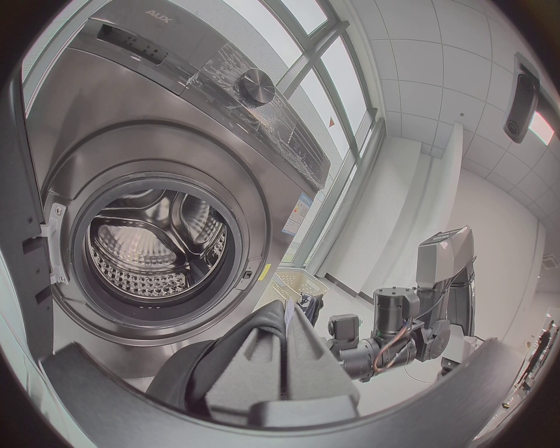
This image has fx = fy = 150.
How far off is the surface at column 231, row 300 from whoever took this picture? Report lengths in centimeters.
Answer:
It's 36.6 cm away.
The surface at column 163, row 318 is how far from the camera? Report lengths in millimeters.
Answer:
It's 247 mm away.
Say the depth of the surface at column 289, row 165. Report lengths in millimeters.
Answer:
It's roughly 302 mm from the lens.
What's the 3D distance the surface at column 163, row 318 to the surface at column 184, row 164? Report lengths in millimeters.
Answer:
About 322 mm, straight-line.
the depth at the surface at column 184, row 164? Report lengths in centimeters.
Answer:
Estimated at 18.6 cm.
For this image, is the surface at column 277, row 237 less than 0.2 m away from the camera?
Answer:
No
